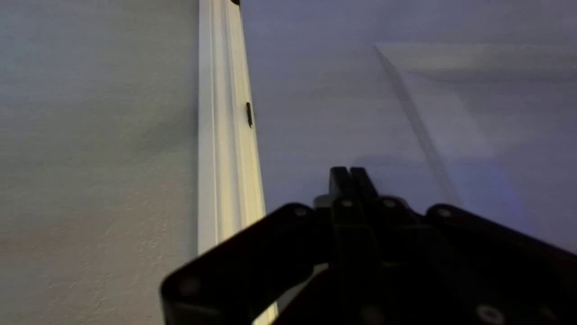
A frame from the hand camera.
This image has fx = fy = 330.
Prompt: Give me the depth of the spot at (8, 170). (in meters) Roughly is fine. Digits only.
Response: 0.40

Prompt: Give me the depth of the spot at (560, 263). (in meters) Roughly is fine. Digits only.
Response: 0.09

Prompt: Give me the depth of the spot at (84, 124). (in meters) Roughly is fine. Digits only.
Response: 0.44

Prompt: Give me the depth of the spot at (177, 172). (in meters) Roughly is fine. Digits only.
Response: 0.42

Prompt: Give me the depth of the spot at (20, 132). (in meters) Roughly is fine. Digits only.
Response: 0.42

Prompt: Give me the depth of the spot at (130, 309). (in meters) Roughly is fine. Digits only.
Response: 0.34

